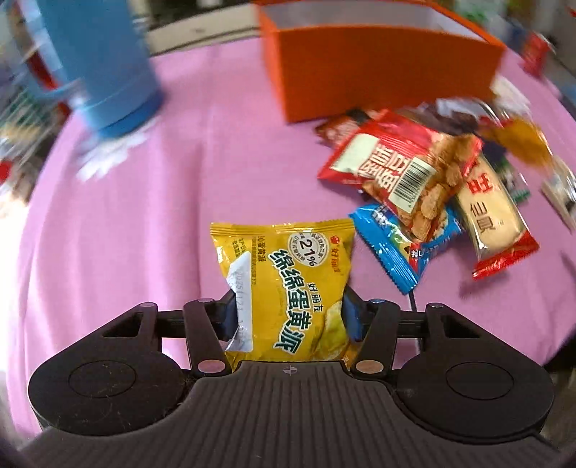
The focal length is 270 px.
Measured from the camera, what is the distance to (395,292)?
0.165 metres

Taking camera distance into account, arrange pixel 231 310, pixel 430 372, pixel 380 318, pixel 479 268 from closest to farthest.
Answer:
pixel 430 372 < pixel 380 318 < pixel 231 310 < pixel 479 268

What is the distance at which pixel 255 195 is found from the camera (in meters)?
0.213

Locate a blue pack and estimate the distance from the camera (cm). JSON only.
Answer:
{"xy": [396, 248], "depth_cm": 16.4}

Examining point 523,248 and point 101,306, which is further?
point 101,306

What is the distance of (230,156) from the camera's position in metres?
0.238

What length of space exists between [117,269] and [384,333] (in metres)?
0.206

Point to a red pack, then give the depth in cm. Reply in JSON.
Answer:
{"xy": [400, 169], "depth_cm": 15.8}

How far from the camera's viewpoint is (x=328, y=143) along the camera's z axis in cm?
23.7

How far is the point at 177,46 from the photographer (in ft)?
3.720

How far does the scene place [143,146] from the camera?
263 millimetres

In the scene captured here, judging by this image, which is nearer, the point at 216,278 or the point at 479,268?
the point at 479,268

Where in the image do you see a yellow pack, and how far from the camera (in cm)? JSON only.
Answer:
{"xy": [284, 288], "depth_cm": 13.0}

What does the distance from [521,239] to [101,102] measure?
430mm

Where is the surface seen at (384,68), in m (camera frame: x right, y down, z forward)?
(0.087, -0.150, 0.215)

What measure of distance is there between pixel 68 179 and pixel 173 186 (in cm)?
18.8

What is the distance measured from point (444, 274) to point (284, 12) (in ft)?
1.172

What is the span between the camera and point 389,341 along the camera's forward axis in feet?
0.238

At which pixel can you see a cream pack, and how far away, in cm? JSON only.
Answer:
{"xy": [493, 212], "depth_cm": 13.5}

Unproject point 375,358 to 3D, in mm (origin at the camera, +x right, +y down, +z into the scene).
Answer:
(22, 36, 65)

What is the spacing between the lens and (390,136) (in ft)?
0.540
